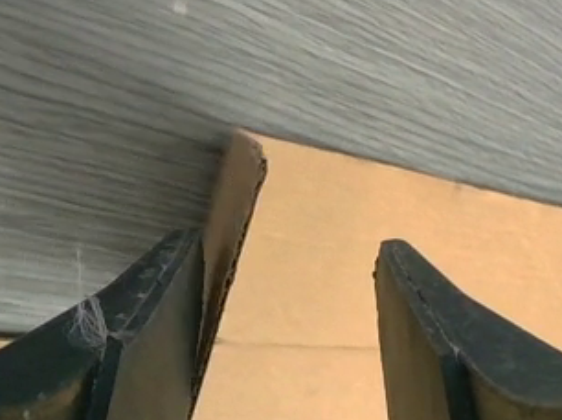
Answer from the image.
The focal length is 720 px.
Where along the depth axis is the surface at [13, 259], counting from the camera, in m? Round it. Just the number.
0.17
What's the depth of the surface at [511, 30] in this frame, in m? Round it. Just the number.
0.25
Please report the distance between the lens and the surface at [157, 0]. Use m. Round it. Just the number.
0.17
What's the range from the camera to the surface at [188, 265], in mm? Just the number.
129
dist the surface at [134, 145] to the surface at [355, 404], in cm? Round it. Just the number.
12
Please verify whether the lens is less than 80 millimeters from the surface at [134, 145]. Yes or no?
No.
